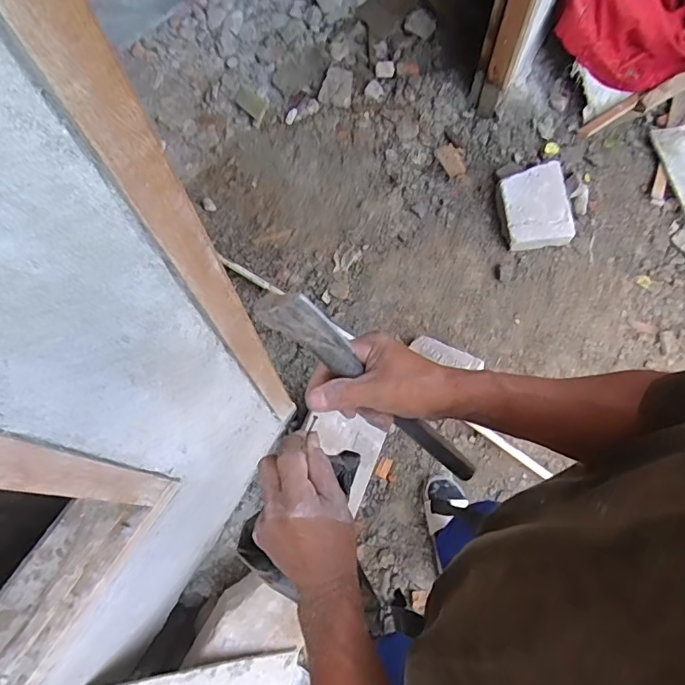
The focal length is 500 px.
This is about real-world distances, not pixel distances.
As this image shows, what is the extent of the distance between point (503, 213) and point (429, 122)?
0.390 meters

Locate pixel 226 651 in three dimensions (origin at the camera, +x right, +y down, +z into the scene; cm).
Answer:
(-23.2, 62.6, 100.4)

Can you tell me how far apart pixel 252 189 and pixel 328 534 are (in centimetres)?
132.7

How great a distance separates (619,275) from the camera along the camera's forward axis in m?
1.455

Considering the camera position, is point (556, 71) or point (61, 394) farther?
point (556, 71)

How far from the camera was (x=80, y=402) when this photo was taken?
18.47 inches

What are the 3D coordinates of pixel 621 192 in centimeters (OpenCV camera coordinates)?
(87.6, -46.9, 151.9)

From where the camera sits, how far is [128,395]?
0.532 meters

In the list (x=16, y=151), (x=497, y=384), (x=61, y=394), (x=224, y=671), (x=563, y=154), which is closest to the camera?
(x=16, y=151)

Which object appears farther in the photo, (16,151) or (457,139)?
(457,139)

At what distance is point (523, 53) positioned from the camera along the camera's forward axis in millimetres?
1455

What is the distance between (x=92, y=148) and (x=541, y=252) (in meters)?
1.348

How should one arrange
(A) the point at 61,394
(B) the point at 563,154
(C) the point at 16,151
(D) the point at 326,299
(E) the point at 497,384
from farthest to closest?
(B) the point at 563,154 → (D) the point at 326,299 → (A) the point at 61,394 → (E) the point at 497,384 → (C) the point at 16,151

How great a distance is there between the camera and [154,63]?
1.718 meters

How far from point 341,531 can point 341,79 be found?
1598 millimetres

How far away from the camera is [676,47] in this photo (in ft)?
5.042

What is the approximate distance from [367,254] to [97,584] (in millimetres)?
1025

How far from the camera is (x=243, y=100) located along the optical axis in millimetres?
1578

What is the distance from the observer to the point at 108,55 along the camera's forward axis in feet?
1.034

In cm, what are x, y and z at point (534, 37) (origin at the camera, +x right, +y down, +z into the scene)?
(56.2, -88.9, 143.9)

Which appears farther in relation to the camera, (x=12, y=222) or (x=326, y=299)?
(x=326, y=299)

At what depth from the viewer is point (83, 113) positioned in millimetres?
323

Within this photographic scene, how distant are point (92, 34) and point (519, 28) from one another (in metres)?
1.390
